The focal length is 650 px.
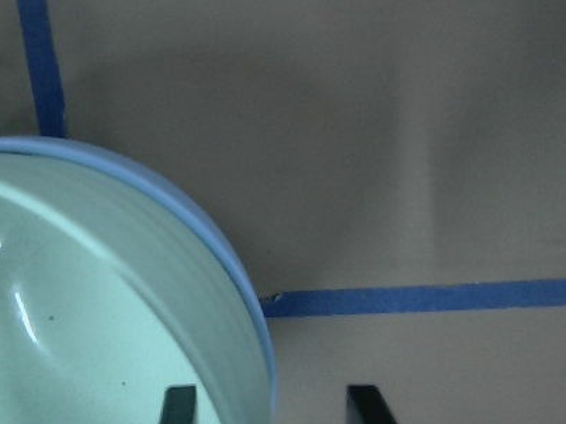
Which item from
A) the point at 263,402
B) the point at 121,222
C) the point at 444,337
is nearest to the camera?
the point at 121,222

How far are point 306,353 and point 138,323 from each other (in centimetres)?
6.0

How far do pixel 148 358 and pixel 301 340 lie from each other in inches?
2.09

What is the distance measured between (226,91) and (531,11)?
0.300 feet

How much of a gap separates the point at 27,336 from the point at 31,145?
73mm

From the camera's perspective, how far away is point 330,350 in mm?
231

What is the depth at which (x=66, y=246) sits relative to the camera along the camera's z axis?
8.06 inches

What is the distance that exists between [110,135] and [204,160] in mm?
31

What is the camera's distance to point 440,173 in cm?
20.8

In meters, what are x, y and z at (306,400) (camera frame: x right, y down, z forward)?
(0.008, 0.068, 0.238)

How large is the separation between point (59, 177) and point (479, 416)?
0.17 m

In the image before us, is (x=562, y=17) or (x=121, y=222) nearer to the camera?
(x=121, y=222)

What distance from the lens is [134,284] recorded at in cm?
13.7

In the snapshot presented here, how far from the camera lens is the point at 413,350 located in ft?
0.76

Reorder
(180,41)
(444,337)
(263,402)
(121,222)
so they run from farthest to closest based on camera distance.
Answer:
1. (444,337)
2. (180,41)
3. (263,402)
4. (121,222)

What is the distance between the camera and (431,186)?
209 mm

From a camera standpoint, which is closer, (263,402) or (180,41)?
(263,402)

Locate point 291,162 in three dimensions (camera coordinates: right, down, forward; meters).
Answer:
(0.003, -0.016, 0.207)

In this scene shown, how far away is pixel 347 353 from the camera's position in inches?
9.09

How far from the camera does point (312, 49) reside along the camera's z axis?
19.5 centimetres

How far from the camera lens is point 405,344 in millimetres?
229

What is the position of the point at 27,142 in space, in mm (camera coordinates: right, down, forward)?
(-71, -19, 175)

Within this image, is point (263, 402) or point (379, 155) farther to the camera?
point (379, 155)
